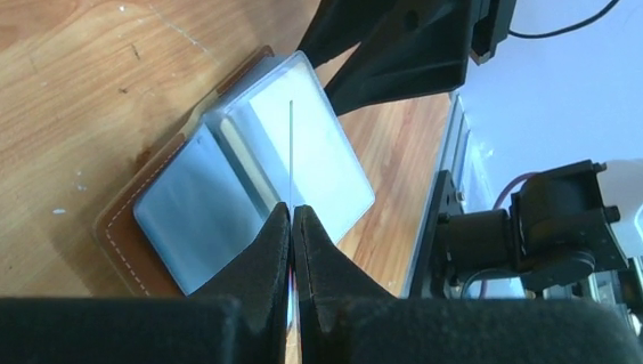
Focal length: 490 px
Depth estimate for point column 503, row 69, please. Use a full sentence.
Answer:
Along the camera's viewing axis, point column 503, row 69 is 26.9 in out.
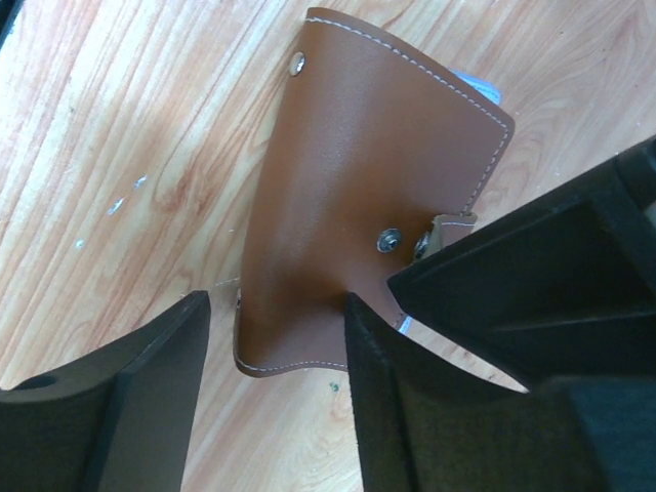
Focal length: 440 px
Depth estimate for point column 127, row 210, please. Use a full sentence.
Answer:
Along the camera's viewing axis, point column 127, row 210 is 5.3 in out.
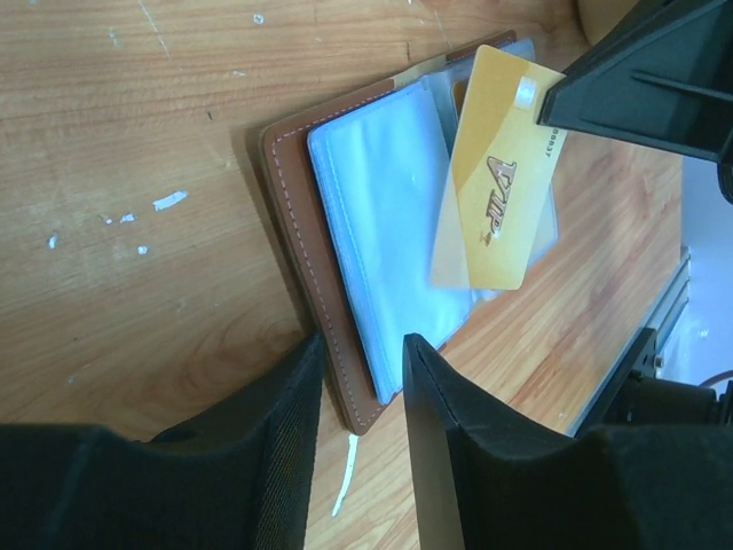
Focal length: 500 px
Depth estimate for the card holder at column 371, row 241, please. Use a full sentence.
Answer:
Along the camera's viewing axis, the card holder at column 371, row 241 is 5.7 in out.
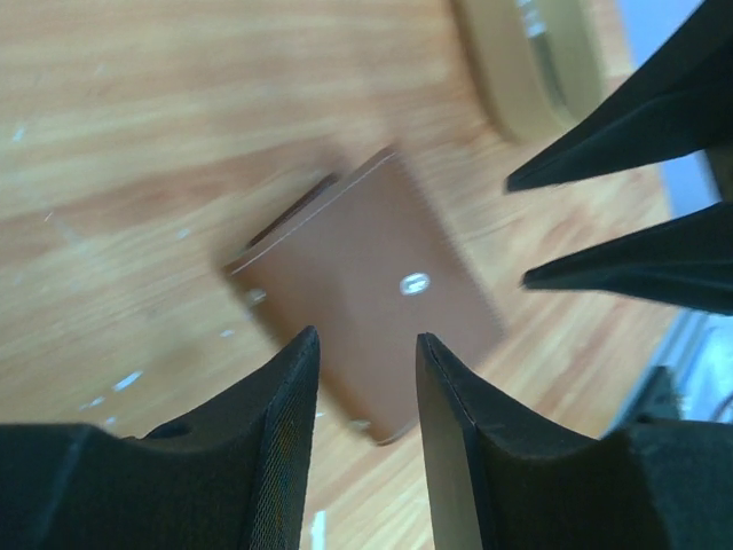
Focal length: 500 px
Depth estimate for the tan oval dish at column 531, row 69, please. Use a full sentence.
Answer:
Along the camera's viewing axis, the tan oval dish at column 531, row 69 is 11.5 in out.
